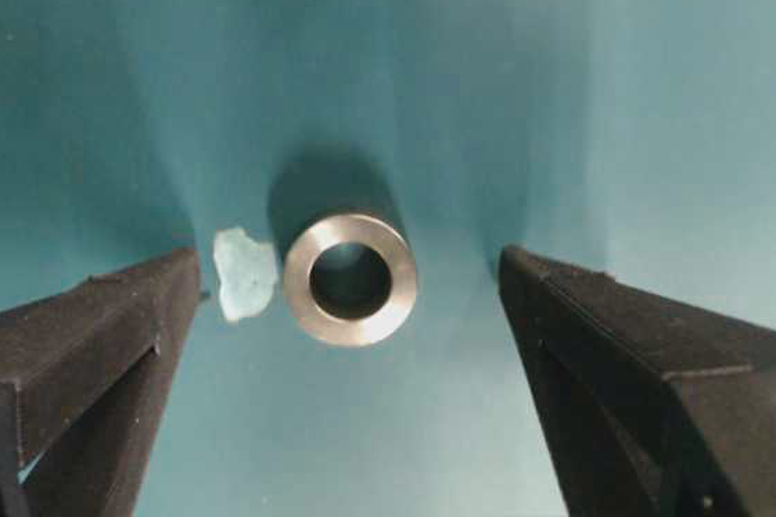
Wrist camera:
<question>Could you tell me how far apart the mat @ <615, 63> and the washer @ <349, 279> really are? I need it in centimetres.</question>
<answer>5.6 cm.</answer>
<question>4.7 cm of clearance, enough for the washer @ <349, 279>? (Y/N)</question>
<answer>Y.</answer>
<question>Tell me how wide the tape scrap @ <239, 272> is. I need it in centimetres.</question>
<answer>1.0 cm.</answer>
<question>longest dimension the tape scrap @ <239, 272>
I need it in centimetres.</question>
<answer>1.6 cm.</answer>
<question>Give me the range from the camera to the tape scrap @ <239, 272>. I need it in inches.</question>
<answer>5.8 in.</answer>
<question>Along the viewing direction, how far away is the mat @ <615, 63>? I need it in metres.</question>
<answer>0.141 m.</answer>
